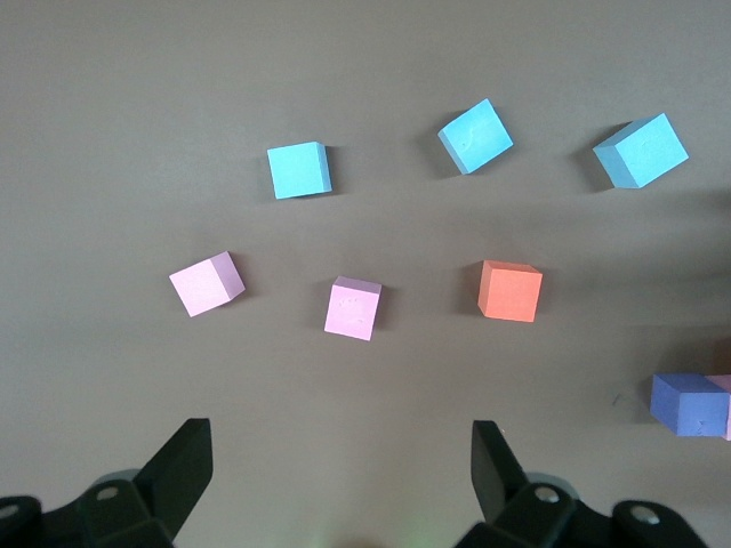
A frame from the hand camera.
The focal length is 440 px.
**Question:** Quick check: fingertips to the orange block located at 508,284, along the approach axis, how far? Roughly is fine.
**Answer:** Around 37 centimetres forward.

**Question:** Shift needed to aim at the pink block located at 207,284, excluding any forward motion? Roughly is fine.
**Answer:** Needs 20 centimetres left and 2 centimetres up to point at the pink block located at 207,284.

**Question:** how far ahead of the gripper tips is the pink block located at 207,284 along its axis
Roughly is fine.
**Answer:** 40 centimetres.

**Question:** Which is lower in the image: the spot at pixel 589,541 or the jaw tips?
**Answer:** The spot at pixel 589,541 is lower in the image.

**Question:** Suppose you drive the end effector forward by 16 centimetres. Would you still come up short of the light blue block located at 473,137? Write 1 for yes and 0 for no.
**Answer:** 1

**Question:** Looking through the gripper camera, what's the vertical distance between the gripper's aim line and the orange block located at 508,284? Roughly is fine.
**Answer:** It's 2 centimetres up.

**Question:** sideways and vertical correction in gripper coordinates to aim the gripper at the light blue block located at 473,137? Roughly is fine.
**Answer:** In gripper coordinates, pointing the fingers straight at the light blue block located at 473,137 calls for a shift of 13 centimetres right and 19 centimetres up.

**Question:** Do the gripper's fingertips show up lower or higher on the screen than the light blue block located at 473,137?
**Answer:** The gripper's fingertips are lower in the frame.

